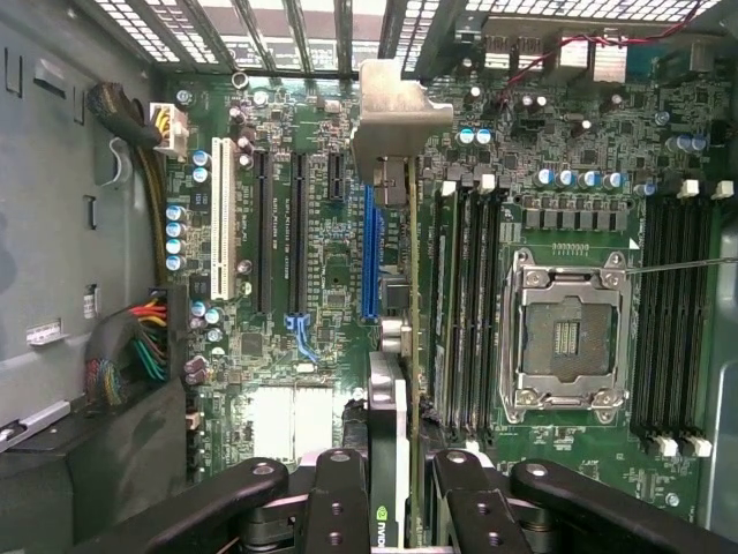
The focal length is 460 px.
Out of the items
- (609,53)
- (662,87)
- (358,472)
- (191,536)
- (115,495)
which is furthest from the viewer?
(662,87)

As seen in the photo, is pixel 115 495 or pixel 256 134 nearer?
pixel 115 495

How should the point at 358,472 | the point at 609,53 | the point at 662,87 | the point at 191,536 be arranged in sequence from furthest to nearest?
the point at 662,87 → the point at 609,53 → the point at 358,472 → the point at 191,536

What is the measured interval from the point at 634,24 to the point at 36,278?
28.7 centimetres

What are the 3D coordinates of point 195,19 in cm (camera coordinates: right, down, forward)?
(-7.3, -11.1, 19.0)

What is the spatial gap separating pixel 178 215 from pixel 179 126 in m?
0.046

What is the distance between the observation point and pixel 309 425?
260 millimetres

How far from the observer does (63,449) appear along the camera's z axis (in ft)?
0.484

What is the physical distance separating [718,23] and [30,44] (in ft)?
0.972

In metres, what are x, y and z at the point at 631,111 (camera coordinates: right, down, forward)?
(0.152, -0.098, 0.259)

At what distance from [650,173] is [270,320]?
0.774 feet

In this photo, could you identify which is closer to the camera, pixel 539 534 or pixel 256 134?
pixel 539 534

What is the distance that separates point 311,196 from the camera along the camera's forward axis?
10.06 inches

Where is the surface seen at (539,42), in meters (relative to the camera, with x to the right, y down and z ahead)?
(0.090, -0.126, 0.237)

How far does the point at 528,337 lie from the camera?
263 mm

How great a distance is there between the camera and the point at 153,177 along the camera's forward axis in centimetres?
24.1

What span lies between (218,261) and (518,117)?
18.5cm

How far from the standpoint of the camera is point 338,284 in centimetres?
26.0

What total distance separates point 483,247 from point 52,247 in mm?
206

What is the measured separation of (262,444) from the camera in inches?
10.28

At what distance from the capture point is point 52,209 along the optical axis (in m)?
0.170

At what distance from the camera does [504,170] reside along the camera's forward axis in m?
0.258

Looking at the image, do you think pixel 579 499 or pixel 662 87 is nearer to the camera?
pixel 579 499
